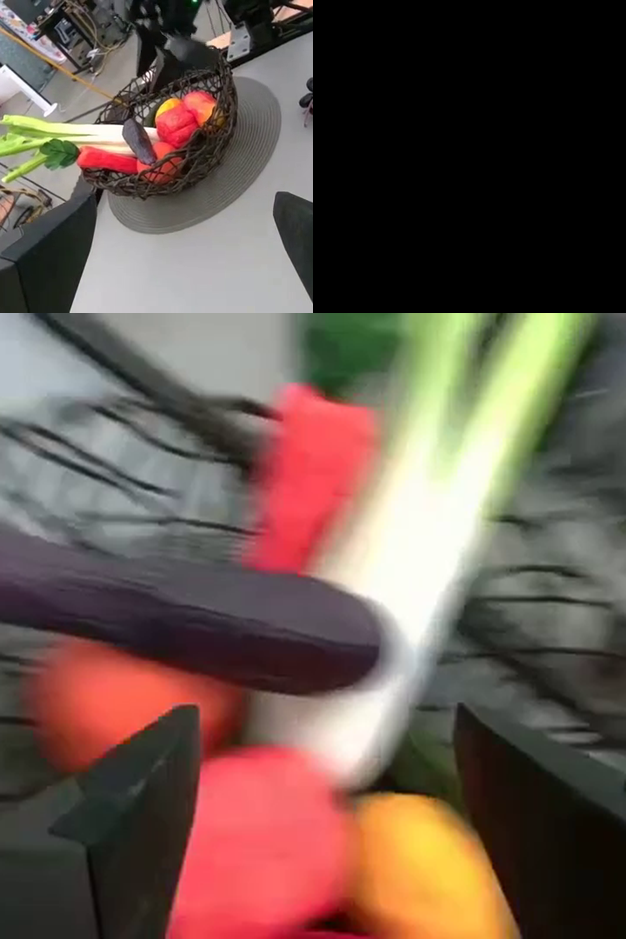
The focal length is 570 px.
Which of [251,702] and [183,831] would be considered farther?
[251,702]

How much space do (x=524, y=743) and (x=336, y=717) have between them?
0.14m

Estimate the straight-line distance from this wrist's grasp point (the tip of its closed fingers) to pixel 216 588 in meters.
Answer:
0.09

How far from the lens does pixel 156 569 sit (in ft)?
0.59

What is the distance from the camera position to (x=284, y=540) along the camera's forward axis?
237mm

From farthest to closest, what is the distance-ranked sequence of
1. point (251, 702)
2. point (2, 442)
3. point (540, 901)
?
1. point (2, 442)
2. point (251, 702)
3. point (540, 901)

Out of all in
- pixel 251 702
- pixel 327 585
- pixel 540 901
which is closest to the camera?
pixel 540 901

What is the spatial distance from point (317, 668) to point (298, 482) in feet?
0.27

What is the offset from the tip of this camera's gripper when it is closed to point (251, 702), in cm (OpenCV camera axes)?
(-2.7, 1.1, 11.5)

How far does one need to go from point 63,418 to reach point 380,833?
0.32m

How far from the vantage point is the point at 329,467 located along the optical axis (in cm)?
22.6

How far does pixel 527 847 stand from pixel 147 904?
2.13 inches

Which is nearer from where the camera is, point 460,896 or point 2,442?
point 460,896

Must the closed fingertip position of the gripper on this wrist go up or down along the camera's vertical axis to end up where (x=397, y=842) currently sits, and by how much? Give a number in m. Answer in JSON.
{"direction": "down", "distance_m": 0.058}

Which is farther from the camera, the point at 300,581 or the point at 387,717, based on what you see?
the point at 387,717

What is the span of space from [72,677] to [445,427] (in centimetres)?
17.4

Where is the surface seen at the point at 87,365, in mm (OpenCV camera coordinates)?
(-163, -187, 392)

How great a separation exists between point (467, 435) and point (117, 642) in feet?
0.52

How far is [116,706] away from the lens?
19.2 cm

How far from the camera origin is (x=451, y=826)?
0.768 feet

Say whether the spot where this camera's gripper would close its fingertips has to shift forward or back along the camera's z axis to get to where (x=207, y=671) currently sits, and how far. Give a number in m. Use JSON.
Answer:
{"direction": "forward", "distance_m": 0.076}

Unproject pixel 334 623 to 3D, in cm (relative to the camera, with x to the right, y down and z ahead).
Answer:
(0.7, -0.1, 19.1)

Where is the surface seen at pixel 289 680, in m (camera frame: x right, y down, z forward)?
(-0.008, 0.019, 0.190)

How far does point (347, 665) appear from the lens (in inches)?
7.56

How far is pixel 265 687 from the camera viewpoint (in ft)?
0.63

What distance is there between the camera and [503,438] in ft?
0.76

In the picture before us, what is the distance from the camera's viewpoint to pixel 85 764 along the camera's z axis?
188 millimetres
